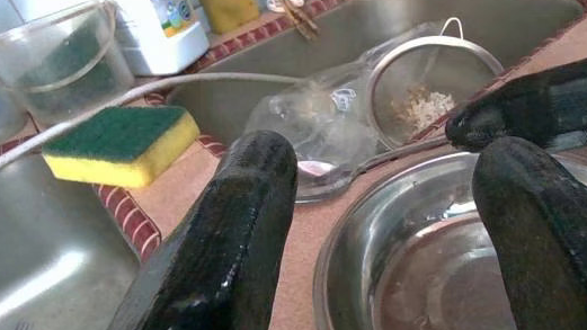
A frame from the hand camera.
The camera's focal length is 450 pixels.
Tell me the actual length of the green-and-yellow sponge at (124, 146).
Roughly 0.110 m

Which sits closer to the camera, the green-and-yellow sponge at (124, 146) or the bowl at (61, 64), in this frame?
The green-and-yellow sponge

How far is it from the green-and-yellow sponge at (124, 146) over to the bowl at (61, 64)?
Roughly 0.145 m

